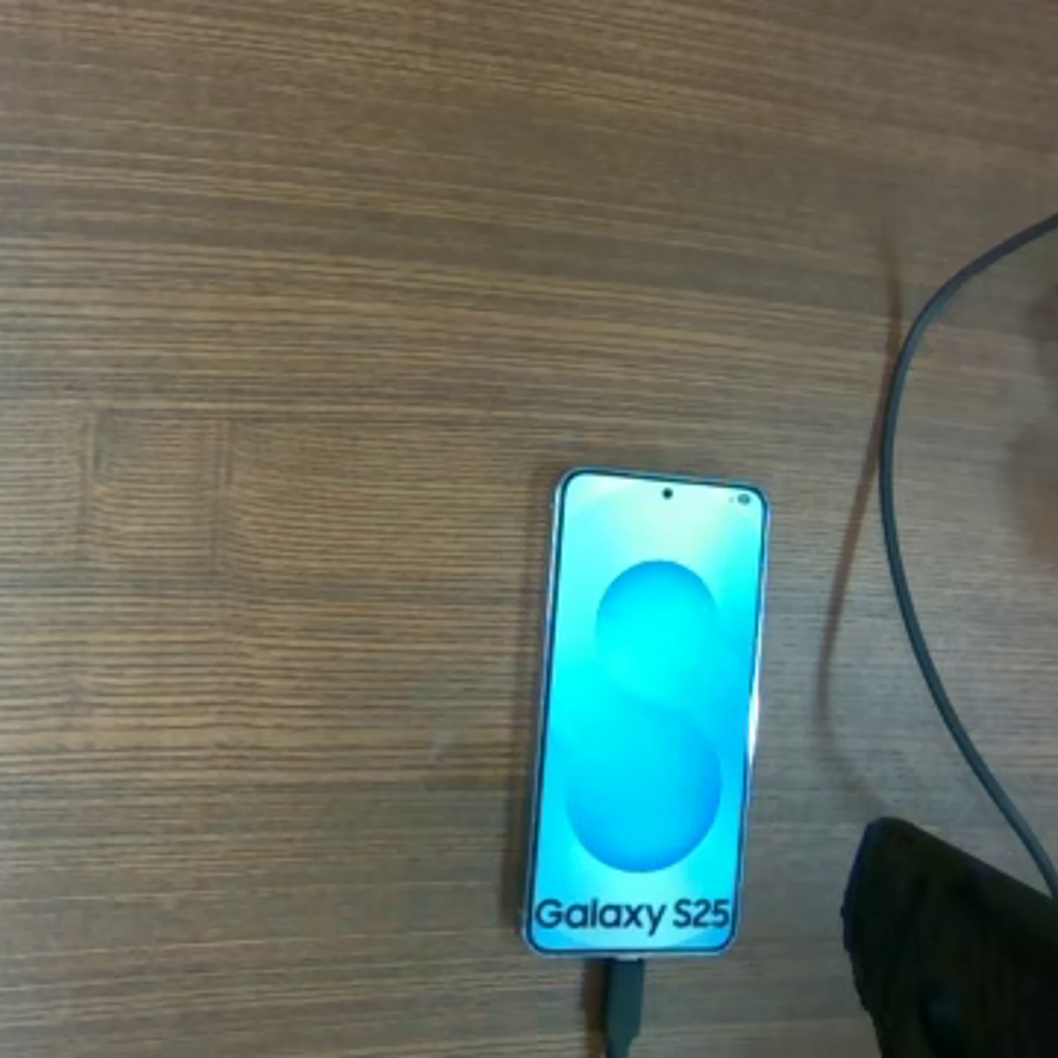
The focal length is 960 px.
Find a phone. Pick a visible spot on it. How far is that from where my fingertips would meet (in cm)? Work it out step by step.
Where the fingertips would meet: pixel (389, 869), depth ~ 9.5 cm
Phone: pixel (662, 539), depth ~ 29.1 cm
Ahead = object depth - fingertip depth = 29.1 - 9.5 = 19.6 cm
Right of the fingertips ~ 8.2 cm
Down from the fingertips ~ -3.1 cm
Straight-line distance = sqrt(ahead**2 + right**2 + down**2) = sqrt(19.6**2 + 8.2**2 + (-3.1)**2) = 21.5 cm
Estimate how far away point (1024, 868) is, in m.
0.331
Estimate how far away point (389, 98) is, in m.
0.284
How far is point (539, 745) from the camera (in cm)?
28.7
